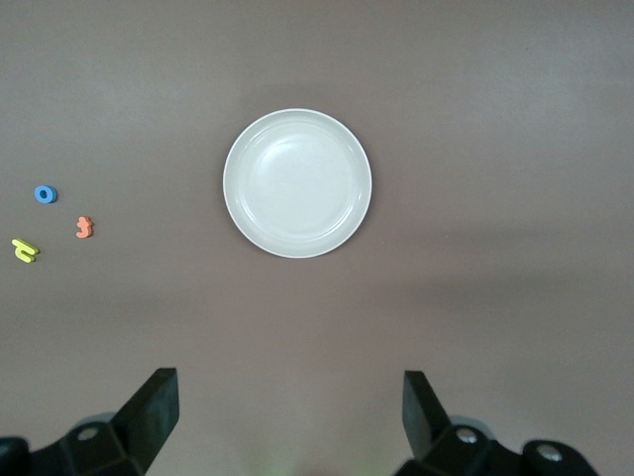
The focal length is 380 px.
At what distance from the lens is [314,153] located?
0.521 m

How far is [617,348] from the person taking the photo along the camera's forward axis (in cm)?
58.8

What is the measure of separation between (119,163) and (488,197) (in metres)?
0.519

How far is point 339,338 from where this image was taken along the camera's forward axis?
0.588 metres

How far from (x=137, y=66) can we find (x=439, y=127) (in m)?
0.409

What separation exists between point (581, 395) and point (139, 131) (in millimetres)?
778

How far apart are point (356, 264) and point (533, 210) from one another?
264 mm

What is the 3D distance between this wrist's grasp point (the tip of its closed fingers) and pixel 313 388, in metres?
0.477

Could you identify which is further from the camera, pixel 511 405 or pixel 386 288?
pixel 511 405

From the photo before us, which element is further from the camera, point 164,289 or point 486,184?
point 164,289

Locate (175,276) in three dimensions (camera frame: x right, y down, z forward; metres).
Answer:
(-0.213, 0.054, 0.566)

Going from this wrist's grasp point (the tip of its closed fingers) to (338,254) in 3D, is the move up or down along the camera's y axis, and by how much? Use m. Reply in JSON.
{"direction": "up", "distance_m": 0.038}

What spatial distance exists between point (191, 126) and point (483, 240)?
44.0cm

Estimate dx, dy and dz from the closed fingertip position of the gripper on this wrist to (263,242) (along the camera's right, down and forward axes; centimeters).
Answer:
(-6.8, -5.6, 37.4)

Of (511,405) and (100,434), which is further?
(511,405)

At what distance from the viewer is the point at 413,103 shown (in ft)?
1.675

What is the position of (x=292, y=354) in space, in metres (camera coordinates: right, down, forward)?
(-0.042, 0.178, 0.594)

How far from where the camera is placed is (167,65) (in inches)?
19.67

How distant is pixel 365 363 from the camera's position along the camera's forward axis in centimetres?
59.6

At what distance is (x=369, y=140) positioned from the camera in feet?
1.710

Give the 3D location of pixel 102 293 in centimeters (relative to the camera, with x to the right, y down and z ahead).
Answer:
(-32.6, 8.0, 57.2)

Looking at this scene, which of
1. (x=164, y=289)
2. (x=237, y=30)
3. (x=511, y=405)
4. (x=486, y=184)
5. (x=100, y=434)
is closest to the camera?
(x=100, y=434)

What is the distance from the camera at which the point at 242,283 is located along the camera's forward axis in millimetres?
568

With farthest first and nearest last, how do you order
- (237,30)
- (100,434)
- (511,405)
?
(511,405) > (237,30) > (100,434)

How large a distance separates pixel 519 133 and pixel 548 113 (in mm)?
45

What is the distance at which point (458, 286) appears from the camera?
56.7 cm

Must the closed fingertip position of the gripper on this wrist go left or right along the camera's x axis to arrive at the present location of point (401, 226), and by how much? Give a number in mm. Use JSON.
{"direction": "right", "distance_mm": 128}
